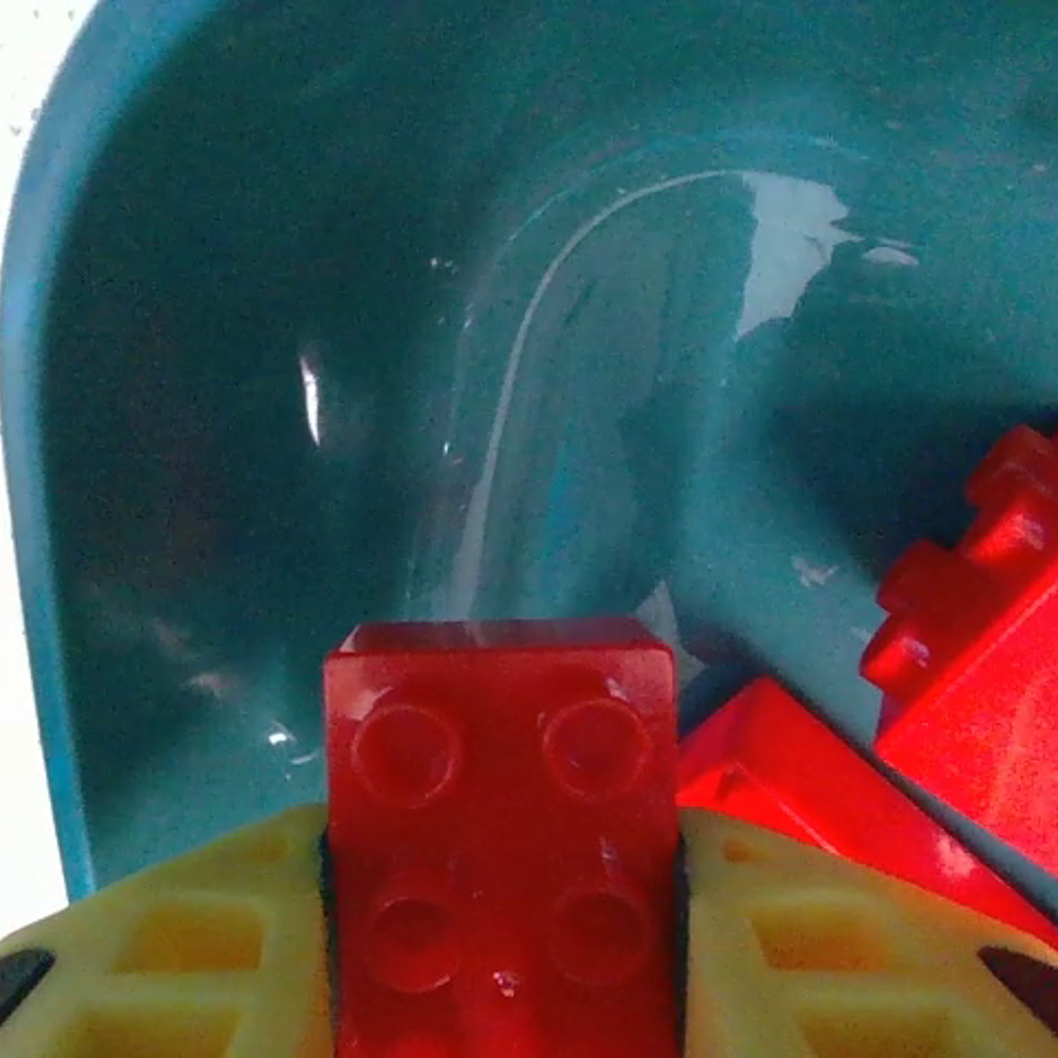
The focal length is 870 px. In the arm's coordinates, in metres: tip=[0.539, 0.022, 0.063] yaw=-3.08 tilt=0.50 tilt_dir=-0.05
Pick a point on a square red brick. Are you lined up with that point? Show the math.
Square red brick: at (501, 770)
Spot straight below the gripper: (512, 858)
Error right in the picture ≈ 0.003 m
Error up in the picture ≈ 0.018 m
Picture right, in the arm's axes = (cos(yaw), sin(yaw)) = (cos(-3.08), sin(-3.08)) = (-0.998, -0.062)
Picture up, in the arm's axes = (-sin(yaw), cos(yaw)) = (0.062, -0.998)
Move = error right * picture right + error up * picture up = 0.003 * (-0.998, -0.062) + 0.018 * (0.062, -0.998) = (-0.002, -0.018) m
Target = tip + move = (0.539, 0.022) + (-0.002, -0.018) = (0.537, 0.004) m
Length of the move = sqrt((-0.002)^2 + (-0.018)^2) = 0.018 m
Lined up (within 0.02 m)? 0.018 < 0.02, so yes
